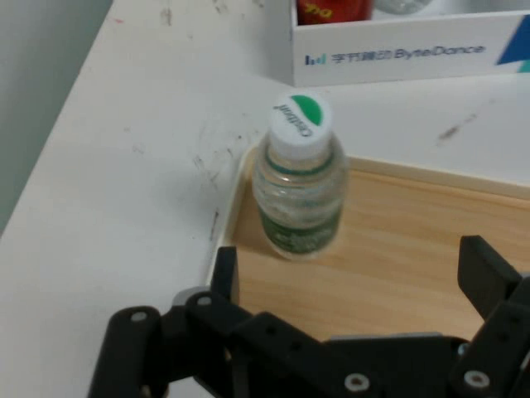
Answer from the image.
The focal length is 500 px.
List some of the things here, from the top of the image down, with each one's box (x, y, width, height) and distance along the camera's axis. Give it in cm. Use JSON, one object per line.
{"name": "white box", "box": [292, 0, 238, 86], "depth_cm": 40.9}
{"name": "clear plastic bottle", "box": [253, 92, 95, 168], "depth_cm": 26.4}
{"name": "wooden tray", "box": [218, 153, 312, 187], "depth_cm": 40.1}

